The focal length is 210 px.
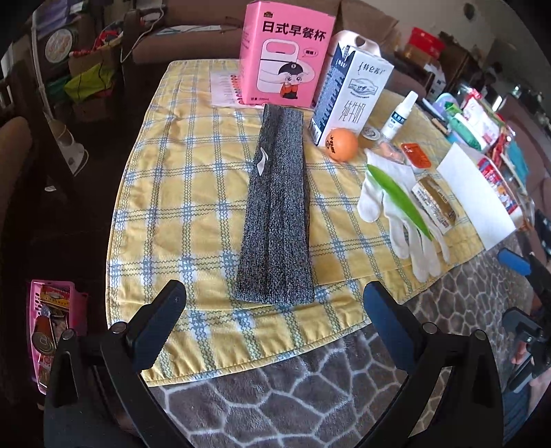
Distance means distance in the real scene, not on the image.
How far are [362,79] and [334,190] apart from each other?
12.6 centimetres

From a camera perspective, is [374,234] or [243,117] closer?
[374,234]

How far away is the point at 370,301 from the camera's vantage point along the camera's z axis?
9.5 cm

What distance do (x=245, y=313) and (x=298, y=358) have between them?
0.156 ft

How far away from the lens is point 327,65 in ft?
0.815

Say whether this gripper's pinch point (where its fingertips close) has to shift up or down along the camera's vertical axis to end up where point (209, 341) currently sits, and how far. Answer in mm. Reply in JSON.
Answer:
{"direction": "down", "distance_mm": 40}

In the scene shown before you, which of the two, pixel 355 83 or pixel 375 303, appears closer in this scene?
pixel 375 303

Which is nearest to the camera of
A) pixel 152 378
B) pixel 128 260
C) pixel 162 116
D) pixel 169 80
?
pixel 152 378

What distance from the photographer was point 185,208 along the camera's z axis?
0.528 ft

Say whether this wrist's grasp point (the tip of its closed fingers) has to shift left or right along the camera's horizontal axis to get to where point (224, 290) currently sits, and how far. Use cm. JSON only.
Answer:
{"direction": "left", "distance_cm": 3.3}

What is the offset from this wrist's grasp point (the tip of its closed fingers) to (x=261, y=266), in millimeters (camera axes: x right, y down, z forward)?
(-8, -5, 7)

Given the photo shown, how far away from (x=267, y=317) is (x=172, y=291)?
67mm

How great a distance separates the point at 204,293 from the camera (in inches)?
5.09

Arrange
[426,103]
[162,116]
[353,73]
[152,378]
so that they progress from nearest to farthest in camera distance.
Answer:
[152,378] < [353,73] < [162,116] < [426,103]

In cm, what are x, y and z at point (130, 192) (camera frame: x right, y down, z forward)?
(-12.8, -2.6, 15.7)

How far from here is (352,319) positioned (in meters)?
0.137

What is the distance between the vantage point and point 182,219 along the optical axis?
0.510 ft

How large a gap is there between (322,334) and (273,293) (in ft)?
0.156

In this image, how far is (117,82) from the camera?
2.262 feet

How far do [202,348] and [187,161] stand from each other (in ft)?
0.535

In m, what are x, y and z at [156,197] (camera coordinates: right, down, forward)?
(-0.100, -0.020, 0.160)

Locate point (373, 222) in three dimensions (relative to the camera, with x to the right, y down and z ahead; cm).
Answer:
(9.8, 0.0, 19.4)

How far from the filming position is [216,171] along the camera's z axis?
0.619ft

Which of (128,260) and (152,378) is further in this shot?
(128,260)

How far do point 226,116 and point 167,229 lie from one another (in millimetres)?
165

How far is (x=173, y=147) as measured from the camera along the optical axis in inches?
7.66

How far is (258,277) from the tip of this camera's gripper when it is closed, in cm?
1.0
